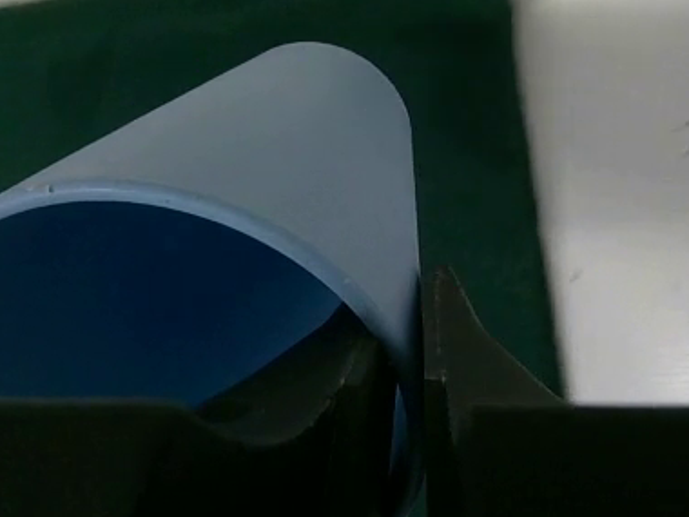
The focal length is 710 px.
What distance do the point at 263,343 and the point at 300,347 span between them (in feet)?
0.265

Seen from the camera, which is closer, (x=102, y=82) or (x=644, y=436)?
(x=644, y=436)

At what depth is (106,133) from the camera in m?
0.367

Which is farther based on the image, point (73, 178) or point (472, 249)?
point (472, 249)

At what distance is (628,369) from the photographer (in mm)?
337

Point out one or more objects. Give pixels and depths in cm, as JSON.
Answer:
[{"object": "cup", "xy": [189, 282], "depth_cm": 17.6}]

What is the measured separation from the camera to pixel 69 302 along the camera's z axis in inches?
5.90

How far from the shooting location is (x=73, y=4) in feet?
1.165

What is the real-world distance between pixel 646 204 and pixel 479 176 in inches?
3.07

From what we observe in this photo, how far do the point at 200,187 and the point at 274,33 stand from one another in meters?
0.248

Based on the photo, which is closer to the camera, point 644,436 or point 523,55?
point 644,436

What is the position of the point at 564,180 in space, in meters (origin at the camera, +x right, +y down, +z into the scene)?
(0.102, -0.036, 0.319)

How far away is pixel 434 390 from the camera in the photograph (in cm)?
8.4

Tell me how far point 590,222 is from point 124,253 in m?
0.228

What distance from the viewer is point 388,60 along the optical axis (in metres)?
0.319

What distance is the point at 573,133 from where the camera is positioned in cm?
31.2

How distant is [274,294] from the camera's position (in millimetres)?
185

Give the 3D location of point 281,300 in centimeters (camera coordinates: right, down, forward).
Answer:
(-1.5, 1.0, 18.5)
